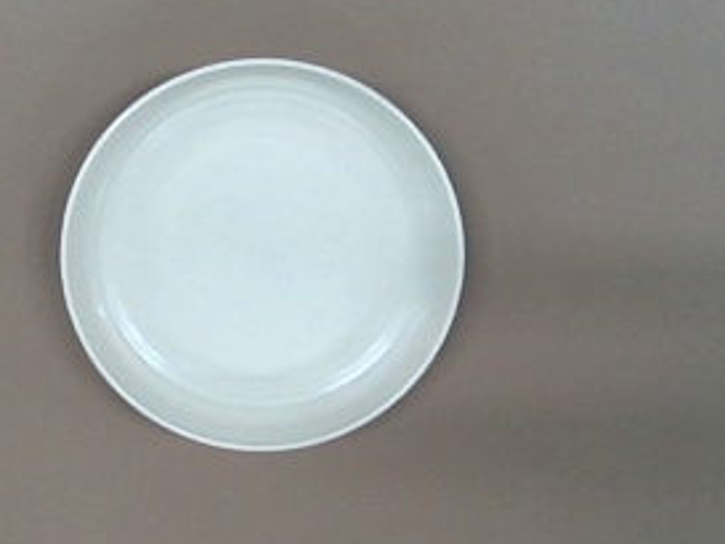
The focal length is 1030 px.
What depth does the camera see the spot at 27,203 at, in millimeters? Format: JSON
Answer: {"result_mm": 509}
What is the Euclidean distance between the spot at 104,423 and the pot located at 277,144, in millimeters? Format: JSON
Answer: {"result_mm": null}
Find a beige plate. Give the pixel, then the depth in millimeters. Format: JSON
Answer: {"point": [266, 256], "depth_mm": 525}
